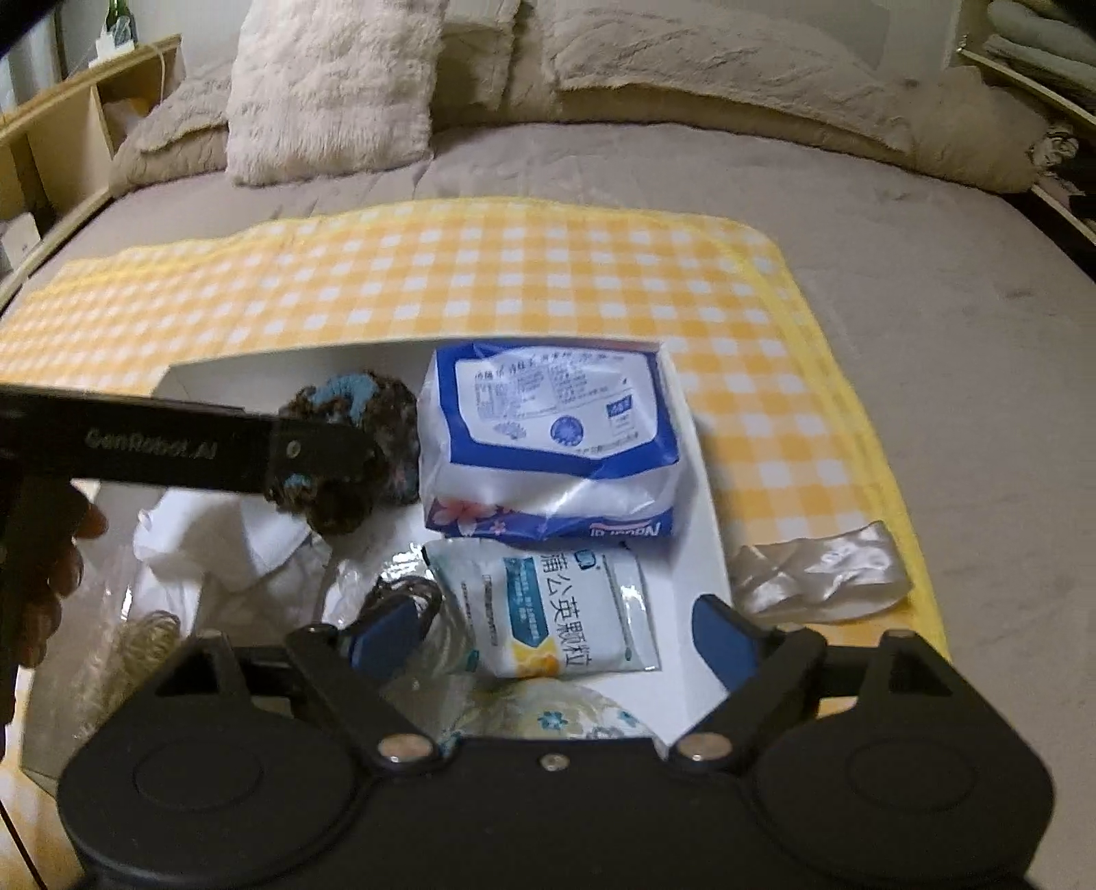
> The shallow white box seen at [683, 567] is how far from the camera in millimeters? Leave out the unit.
222
> The pale plush cushion seen at [333, 81] is how far from the camera in millimeters? Leave out the unit.
472
> The blue-and-white plastic pack is how far from the camera in millimeters? Leave out the unit.
221
> How far should the jaws open to grab the blue-and-white plastic pack in millimeters? Leave out the unit.
113
